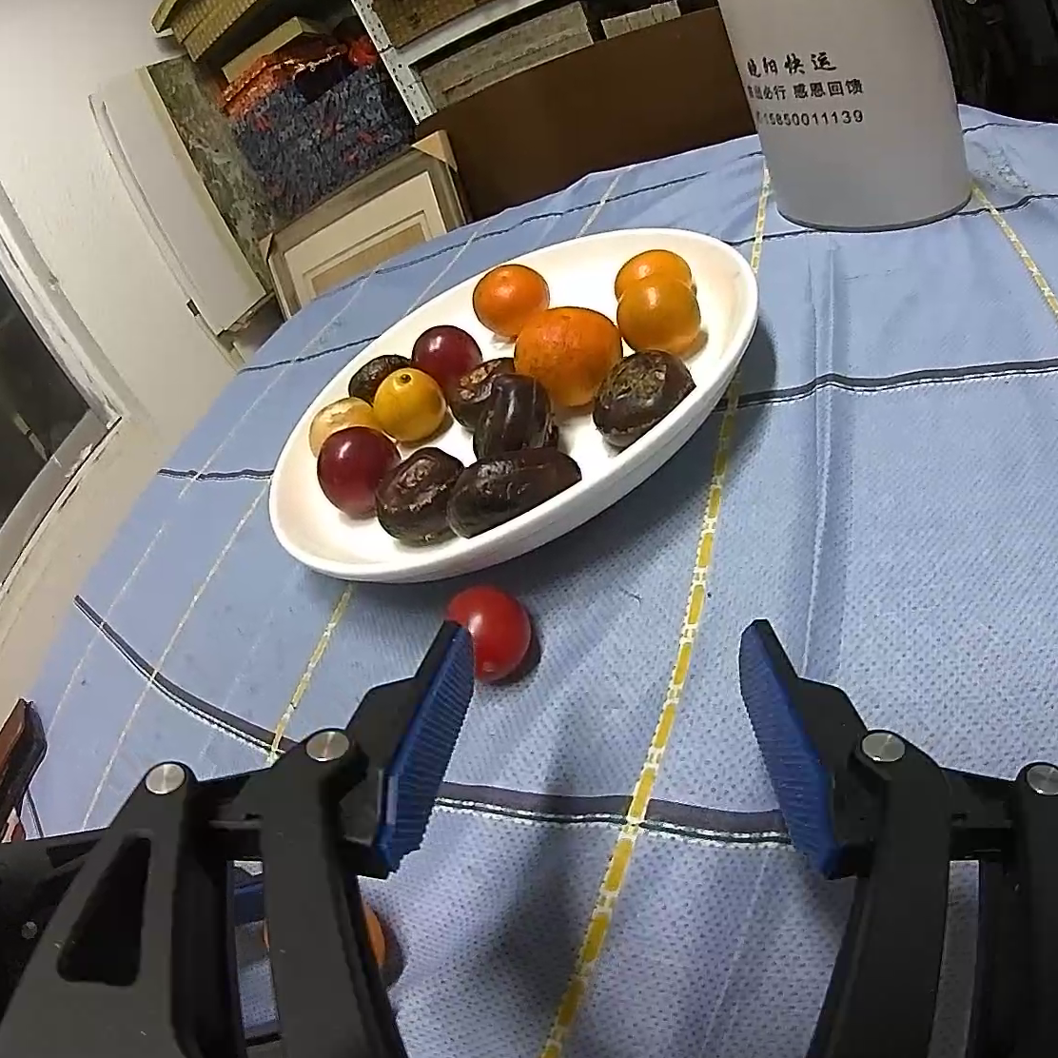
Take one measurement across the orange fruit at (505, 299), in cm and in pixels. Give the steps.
Real size ≈ 4.2 cm
Endpoints: (481, 322), (536, 272)
Size in the image = √((536 - 481)² + (322 - 272)²) = 74 px
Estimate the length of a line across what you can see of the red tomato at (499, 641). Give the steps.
Real size ≈ 2.9 cm
Endpoints: (473, 587), (514, 671)
Size in the image = √((514 - 473)² + (671 - 587)²) = 93 px
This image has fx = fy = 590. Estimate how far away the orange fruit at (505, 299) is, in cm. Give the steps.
Distance = focal length × real size / size in the image = 590 × 4.2 / 74 = 33.5 cm
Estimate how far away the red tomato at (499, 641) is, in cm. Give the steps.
Distance = focal length × real size / size in the image = 590 × 2.9 / 93 = 18.4 cm
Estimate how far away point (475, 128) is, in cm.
103.8
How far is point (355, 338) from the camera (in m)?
0.498
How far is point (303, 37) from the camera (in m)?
1.073
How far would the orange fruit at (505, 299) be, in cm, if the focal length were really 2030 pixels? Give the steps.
Distance = focal length × real size / size in the image = 2030 × 4.2 / 74 = 115.2 cm
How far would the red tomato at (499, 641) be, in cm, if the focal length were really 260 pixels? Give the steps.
Distance = focal length × real size / size in the image = 260 × 2.9 / 93 = 8.1 cm
